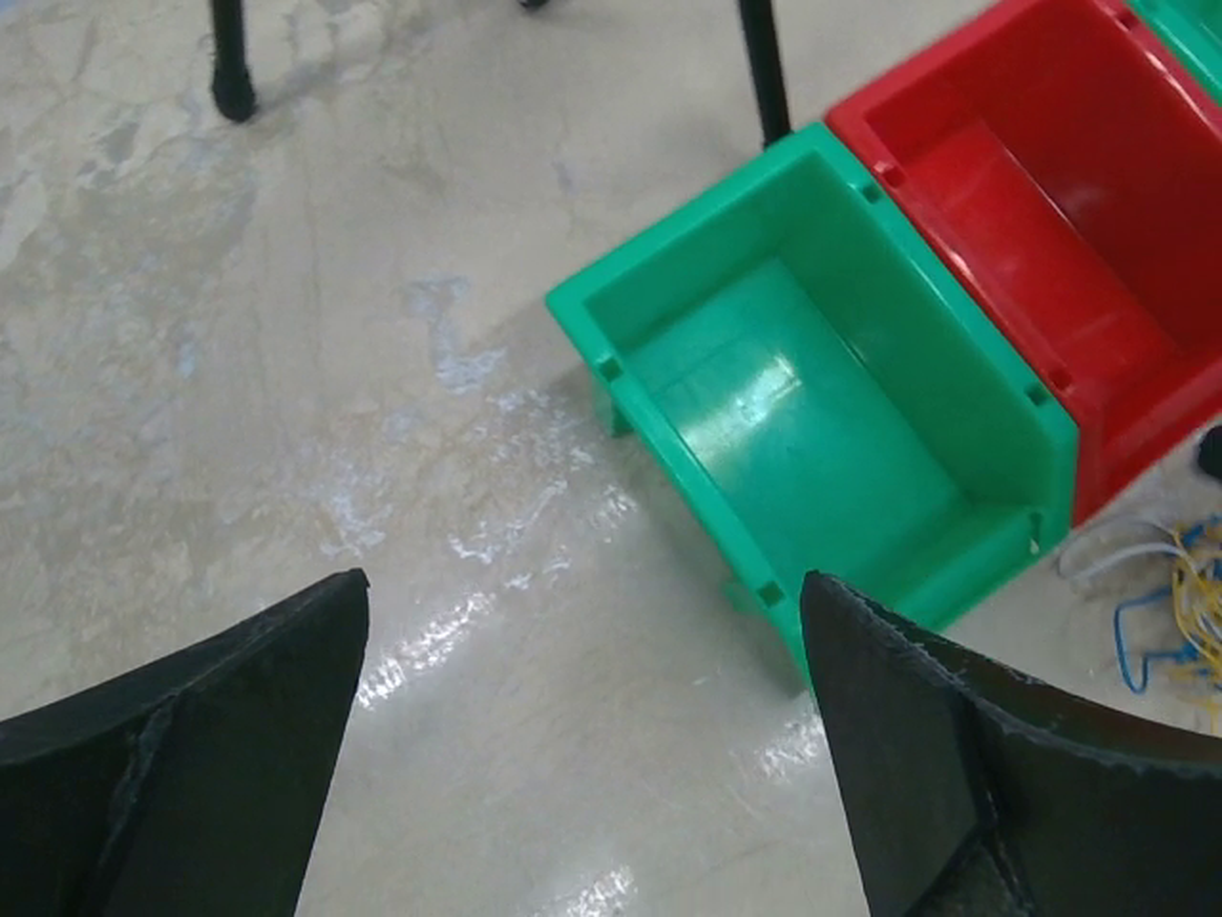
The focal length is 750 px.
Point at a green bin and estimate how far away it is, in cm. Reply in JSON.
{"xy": [821, 390], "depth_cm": 32.4}
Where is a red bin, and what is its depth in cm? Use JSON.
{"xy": [1045, 142], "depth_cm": 32.3}
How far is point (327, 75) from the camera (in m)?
0.352
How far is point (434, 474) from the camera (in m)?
0.319
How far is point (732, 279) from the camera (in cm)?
32.9
